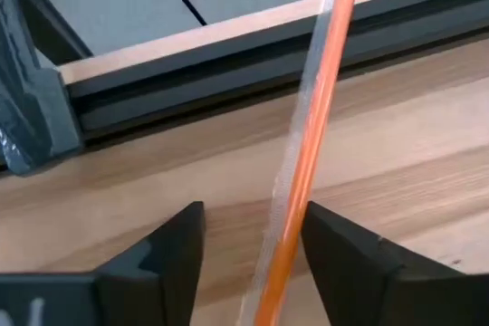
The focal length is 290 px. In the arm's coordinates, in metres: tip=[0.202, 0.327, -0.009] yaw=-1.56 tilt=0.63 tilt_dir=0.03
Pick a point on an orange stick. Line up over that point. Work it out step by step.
Orange stick: pixel (281, 266)
Where the gripper would land: (255, 216)
Offset right in the image ≈ 0.006 m
Offset up in the image ≈ -0.017 m
Image right, in the arm's axes = (cos(yaw), sin(yaw)) = (cos(-1.56), sin(-1.56)) = (0.011, -1.000)
Image up, in the arm's axes = (-sin(yaw), cos(yaw)) = (1.000, 0.011)
Move = offset right · image right + offset up · image up = 0.006 · (0.011, -1.000) + (-0.017) · (1.000, 0.011) = (-0.017, -0.006) m
New position = tip + move = (0.202, 0.327) + (-0.017, -0.006) = (0.185, 0.321) m
Length of the move = √((-0.017)² + (-0.006)²) = 0.018 m
Lined up before moving (within 0.02 m)? 0.018 < 0.02, so yes
